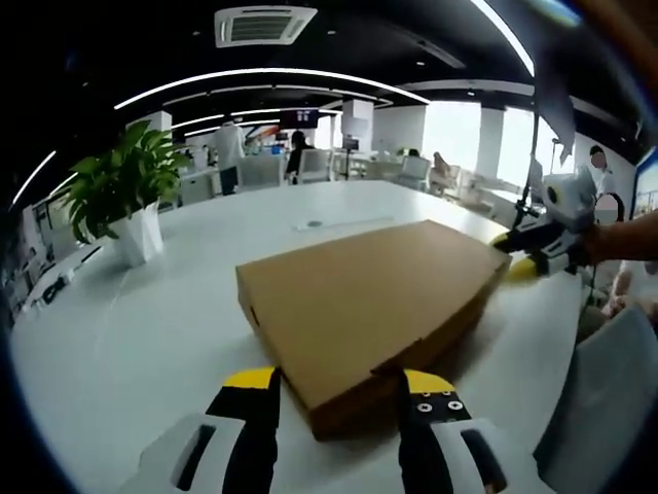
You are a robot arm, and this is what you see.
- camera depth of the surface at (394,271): 18.4 centimeters
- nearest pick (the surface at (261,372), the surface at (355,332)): the surface at (261,372)
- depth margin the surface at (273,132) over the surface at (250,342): 508.9 centimeters
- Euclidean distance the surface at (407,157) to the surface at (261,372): 334.2 centimeters
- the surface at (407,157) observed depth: 278.4 centimeters
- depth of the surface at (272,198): 80.0 centimeters
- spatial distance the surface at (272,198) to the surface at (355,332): 79.8 centimeters
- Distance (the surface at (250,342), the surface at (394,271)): 17.9 centimeters
